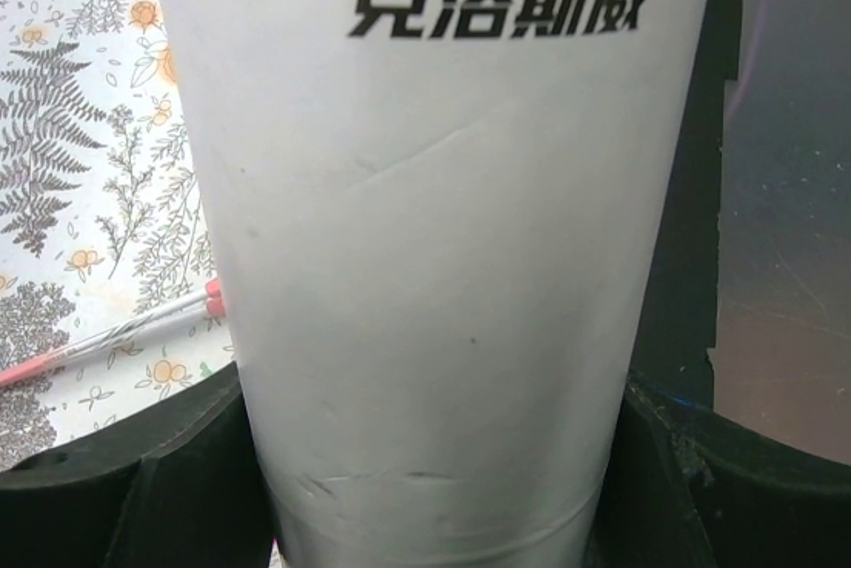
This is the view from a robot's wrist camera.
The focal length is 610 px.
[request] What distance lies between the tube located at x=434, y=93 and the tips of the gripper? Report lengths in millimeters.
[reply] 103 millimeters.
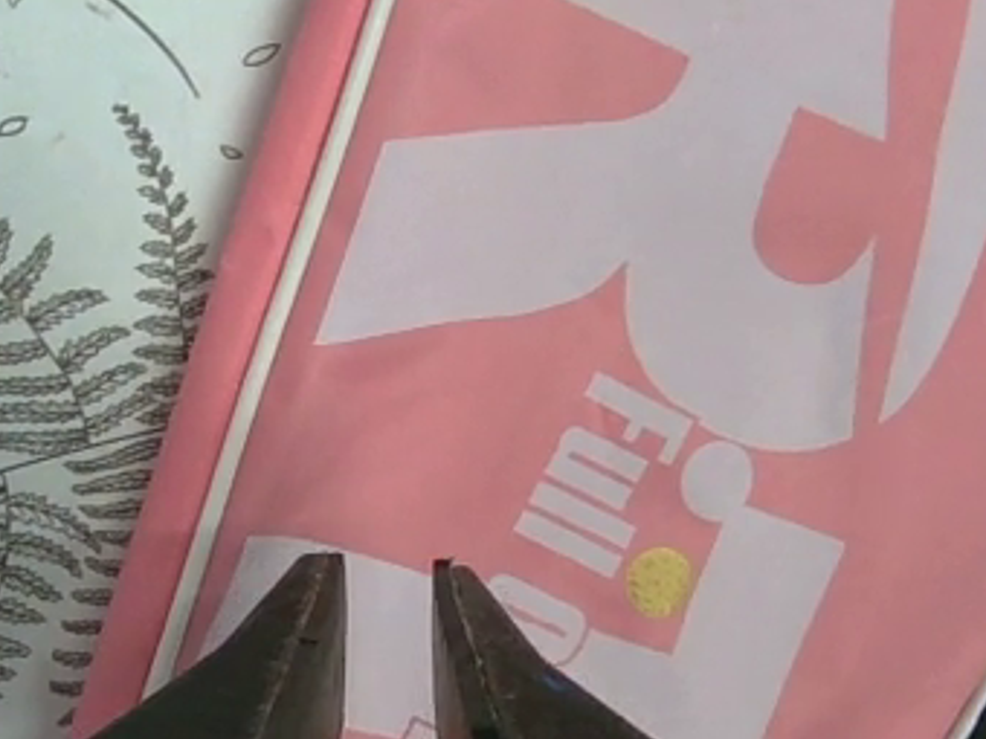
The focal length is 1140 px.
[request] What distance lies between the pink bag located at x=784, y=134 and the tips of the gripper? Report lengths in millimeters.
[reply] 95 millimeters.
